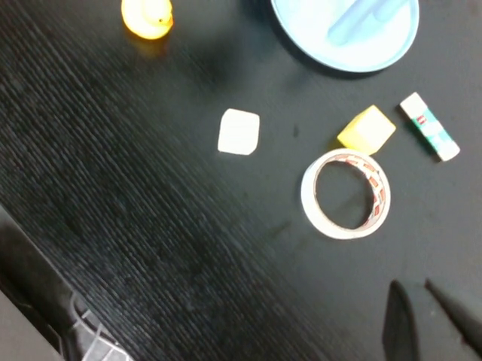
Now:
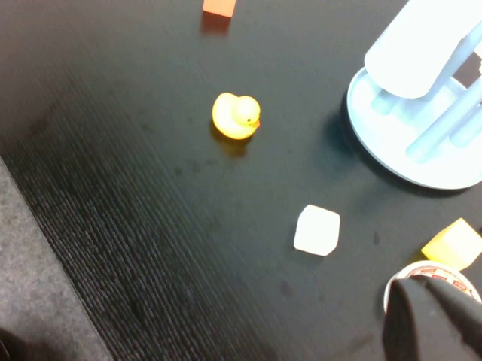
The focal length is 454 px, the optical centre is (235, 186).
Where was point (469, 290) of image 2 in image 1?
[377, 172]
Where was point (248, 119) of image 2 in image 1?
[160, 20]
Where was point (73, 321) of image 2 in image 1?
hidden
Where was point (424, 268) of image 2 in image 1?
[338, 156]
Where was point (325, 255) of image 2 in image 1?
[248, 154]
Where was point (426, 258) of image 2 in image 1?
[341, 145]
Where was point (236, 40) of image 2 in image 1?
out of view
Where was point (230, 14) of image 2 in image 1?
out of view
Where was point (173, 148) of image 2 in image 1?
[85, 57]
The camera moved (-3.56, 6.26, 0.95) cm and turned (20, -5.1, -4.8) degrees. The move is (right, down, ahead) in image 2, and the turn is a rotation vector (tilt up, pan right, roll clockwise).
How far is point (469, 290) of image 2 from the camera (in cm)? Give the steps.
Same point in image 1: (377, 172)
Lens distortion: small
Without the rotation = (377, 172) rotated by (-20, 5.1, 4.8) degrees = (427, 353)
Disparity in y = 353 - 290 = 63 px
Pixels from centre = 353 - 186 = 167 px
Depth = (focal length · move down - pixels from centre · move ahead) / disparity = (454 · 6.26 - 167 · 0.95) / 63 = (2842.04 - 158.65) / 63 = 2683.39 / 63 = 42.6 cm
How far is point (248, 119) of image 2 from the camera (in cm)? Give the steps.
Same point in image 1: (160, 20)
Lens distortion: small
Without the rotation = (160, 20) rotated by (-20, 5.1, 4.8) degrees = (211, 182)
Disparity in y = 182 - 119 = 63 px
Pixels from centre = 182 - 186 = -4 px
Depth = (focal length · move down - pixels from centre · move ahead) / disparity = (454 · 6.26 - (-4) · 0.95) / 63 = (2842.04 - (-3.8)) / 63 = 2845.84 / 63 = 45.2 cm
